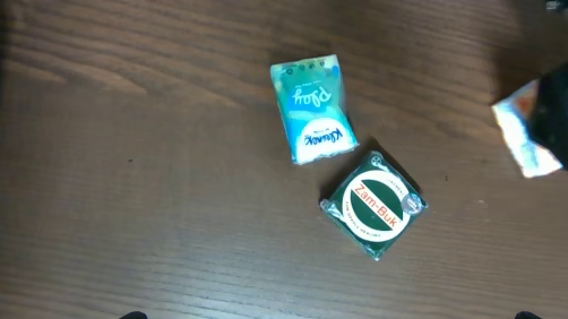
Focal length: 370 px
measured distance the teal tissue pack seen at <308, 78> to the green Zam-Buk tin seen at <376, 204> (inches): 4.3
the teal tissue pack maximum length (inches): 2.9
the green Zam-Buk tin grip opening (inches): 2.4
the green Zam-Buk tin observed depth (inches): 11.4
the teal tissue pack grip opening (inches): 1.9
